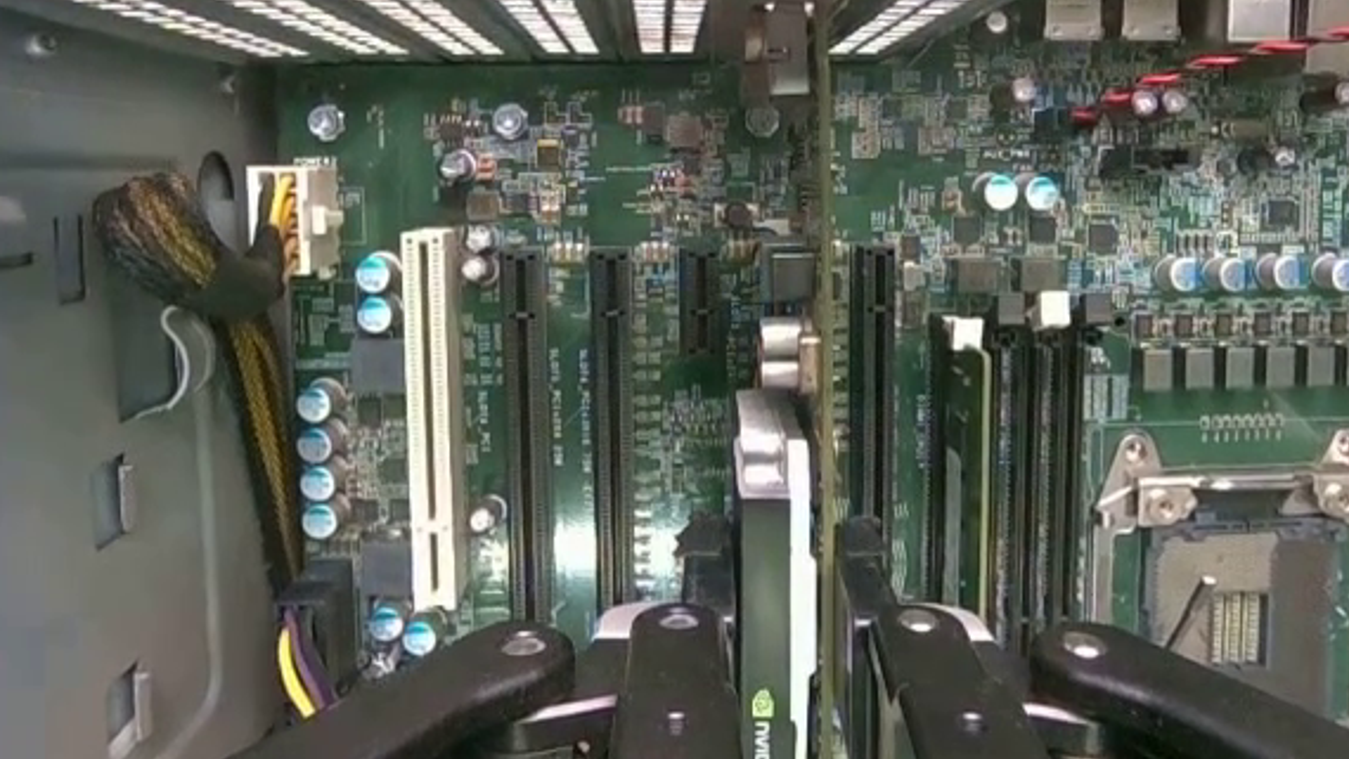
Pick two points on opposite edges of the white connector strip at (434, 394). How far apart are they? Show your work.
Physical span ≈ 8.5 cm
Endpoints: (429, 231), (441, 606)
Apparent span = √((441 - 429)² + (606 - 231)²) = 375 px
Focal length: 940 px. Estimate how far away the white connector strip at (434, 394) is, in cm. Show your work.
Distance = focal length × physical span / apparent span = 940 × 8.5 / 375 = 21.3 cm
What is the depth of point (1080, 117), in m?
0.202
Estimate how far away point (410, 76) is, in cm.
21.5
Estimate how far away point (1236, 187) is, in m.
0.229
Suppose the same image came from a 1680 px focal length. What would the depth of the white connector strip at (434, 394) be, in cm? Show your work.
Distance = focal length × physical span / apparent span = 1680 × 8.5 / 375 = 38.1 cm
